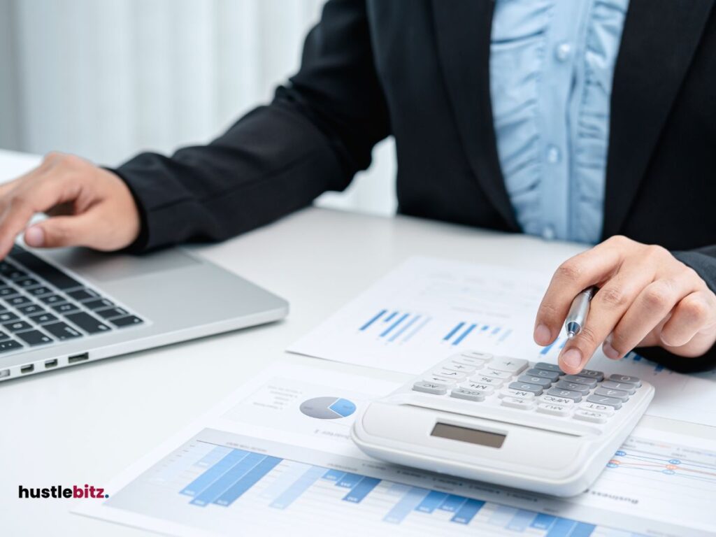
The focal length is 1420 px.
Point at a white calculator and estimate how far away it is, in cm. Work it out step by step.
Pixel: (506, 421)
Edges: (354, 424), (639, 417)
Apparent span = √((639 − 354)² + (424 − 417)²) = 285 px
Real span ≈ 14.0 cm
Depth = focal length × real span / apparent span = 1420 × 14.0 / 285 = 69.8 cm
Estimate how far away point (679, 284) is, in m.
0.775
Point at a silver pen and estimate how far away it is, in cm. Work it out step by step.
Pixel: (578, 312)
Edges: (568, 338), (589, 287)
Apparent span = √((589 − 568)² + (338 − 287)²) = 55 px
Real span ≈ 3.0 cm
Depth = focal length × real span / apparent span = 1420 × 3.0 / 55 = 77.5 cm
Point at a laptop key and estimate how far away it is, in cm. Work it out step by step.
Pixel: (87, 322)
Edges: (66, 314), (108, 330)
Apparent span = √((108 − 66)² + (330 − 314)²) = 45 px
Real span ≈ 2.6 cm
Depth = focal length × real span / apparent span = 1420 × 2.6 / 45 = 82.0 cm
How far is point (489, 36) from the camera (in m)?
1.059
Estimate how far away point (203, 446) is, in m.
0.727
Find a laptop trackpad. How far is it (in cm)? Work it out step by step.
Pixel: (119, 263)
Edges: (45, 255), (200, 263)
Apparent span = √((200 − 45)² + (263 − 255)²) = 155 px
Real span ≈ 10.6 cm
Depth = focal length × real span / apparent span = 1420 × 10.6 / 155 = 97.1 cm
